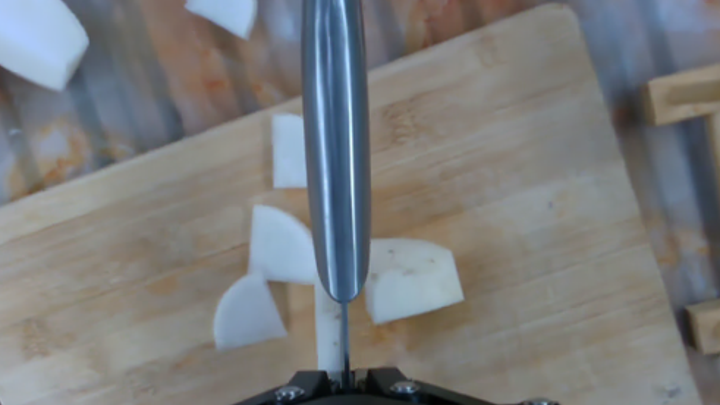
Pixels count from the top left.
What is the depth value of the spot at pixel x=232, y=273 (cm)? Return JSON.
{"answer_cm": 32.7}
Tell me the distance from the viewpoint to the spot at pixel x=345, y=107. I need it in cm. Return JSON.
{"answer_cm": 15.5}
The spot at pixel x=53, y=28 is how far from the camera (cm)? Return JSON.
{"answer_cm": 31.8}
Compute the depth of the spot at pixel x=78, y=242 in camera coordinates. I need it in cm. Return JSON.
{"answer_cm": 32.9}
Tell me the distance between the camera and the spot at pixel x=93, y=169. I need it in cm. Return JSON.
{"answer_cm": 34.3}
Depth estimate for the spot at pixel x=81, y=395, please. I need it in cm. Return JSON.
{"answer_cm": 33.6}
